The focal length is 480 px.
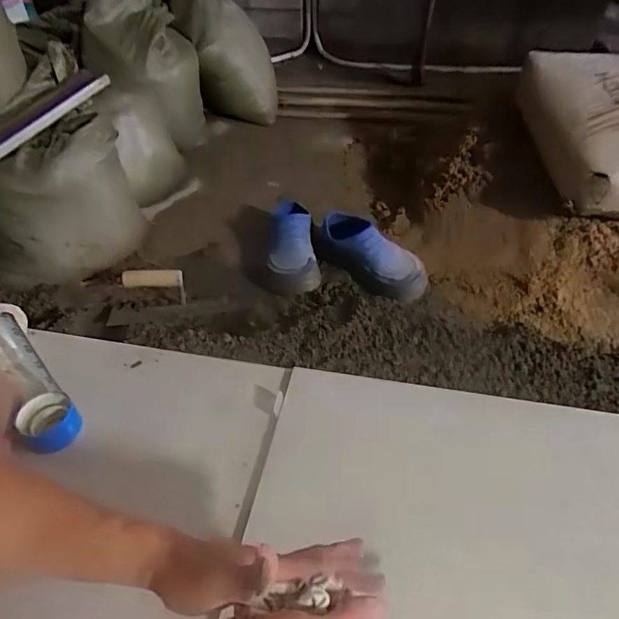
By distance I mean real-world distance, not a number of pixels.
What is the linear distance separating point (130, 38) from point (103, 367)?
0.94 m

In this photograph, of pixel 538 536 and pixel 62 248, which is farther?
pixel 62 248

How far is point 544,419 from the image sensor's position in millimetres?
688

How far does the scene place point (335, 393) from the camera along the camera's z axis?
741mm

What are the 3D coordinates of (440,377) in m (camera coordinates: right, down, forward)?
(0.200, 0.103, 0.739)

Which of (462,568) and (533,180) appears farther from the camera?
(533,180)

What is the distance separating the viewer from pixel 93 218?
97.1cm

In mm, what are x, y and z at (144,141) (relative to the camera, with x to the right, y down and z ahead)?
(-413, -422, 1210)

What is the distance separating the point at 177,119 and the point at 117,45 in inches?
9.80

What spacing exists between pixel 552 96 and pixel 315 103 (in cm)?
72.0

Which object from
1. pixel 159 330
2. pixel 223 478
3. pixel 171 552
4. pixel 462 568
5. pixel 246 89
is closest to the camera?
pixel 171 552

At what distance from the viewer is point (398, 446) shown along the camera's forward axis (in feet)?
2.40

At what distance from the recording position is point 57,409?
0.69 metres

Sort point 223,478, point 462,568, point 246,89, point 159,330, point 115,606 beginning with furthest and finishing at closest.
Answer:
point 246,89
point 159,330
point 462,568
point 223,478
point 115,606

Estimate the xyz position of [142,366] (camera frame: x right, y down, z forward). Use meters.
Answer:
(-0.269, 0.092, 0.779)

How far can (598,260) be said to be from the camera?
2.932 ft

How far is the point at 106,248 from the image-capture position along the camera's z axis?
1015 millimetres

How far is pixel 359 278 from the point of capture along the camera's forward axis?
0.97m

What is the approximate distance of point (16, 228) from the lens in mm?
889

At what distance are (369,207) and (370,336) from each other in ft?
1.57

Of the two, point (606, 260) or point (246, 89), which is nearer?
point (606, 260)

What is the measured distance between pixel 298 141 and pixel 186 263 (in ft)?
1.94

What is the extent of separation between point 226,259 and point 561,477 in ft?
2.49
